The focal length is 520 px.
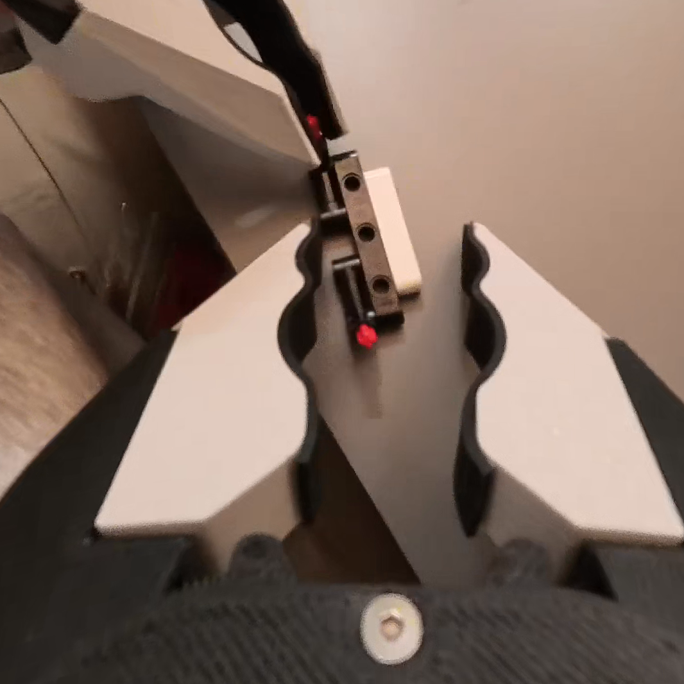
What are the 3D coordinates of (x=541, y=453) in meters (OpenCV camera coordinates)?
(0.028, 0.015, 0.071)

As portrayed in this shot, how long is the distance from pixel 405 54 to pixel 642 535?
0.154 metres

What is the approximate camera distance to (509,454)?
72 millimetres

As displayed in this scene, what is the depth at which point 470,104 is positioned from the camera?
156 mm

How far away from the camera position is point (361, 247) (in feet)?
0.480

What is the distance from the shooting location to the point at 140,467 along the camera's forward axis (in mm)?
75

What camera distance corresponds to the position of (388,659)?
54 millimetres

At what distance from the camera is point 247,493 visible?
0.071 m

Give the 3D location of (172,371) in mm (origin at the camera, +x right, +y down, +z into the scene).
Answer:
(-27, 4, 89)

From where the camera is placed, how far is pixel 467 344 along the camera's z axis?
0.113m

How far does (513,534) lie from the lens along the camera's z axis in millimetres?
74

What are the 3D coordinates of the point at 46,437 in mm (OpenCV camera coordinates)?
(-76, 23, 151)

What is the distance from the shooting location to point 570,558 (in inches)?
2.60
